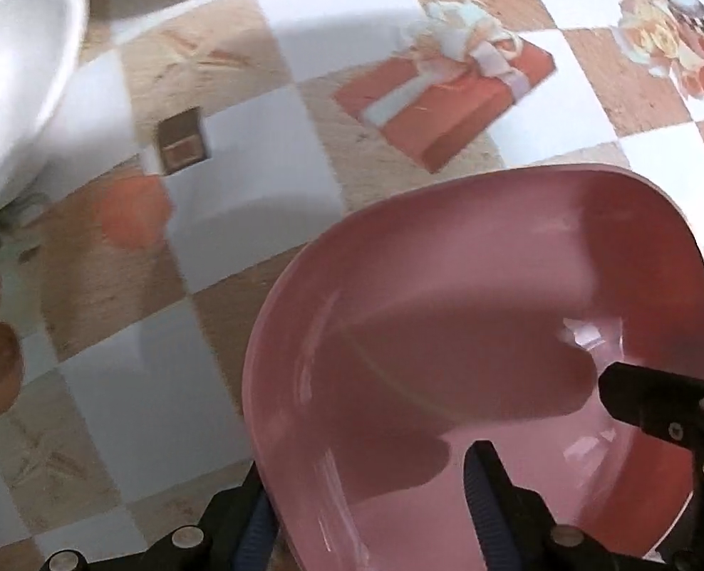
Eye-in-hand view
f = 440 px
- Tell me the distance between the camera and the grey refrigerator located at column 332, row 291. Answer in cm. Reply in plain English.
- I can't find the grey refrigerator in this picture.
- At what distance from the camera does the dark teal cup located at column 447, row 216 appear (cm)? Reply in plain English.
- I can't find the dark teal cup in this picture.
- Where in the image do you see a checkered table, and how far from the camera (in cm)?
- column 281, row 92, 16.4 cm
